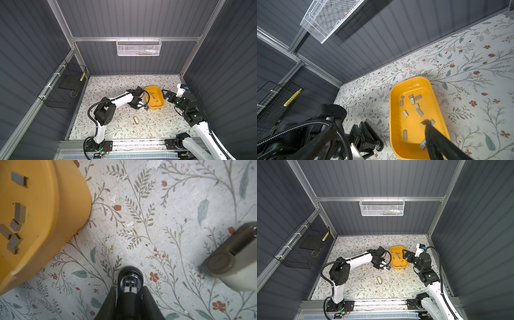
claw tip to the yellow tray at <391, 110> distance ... 0.27 m
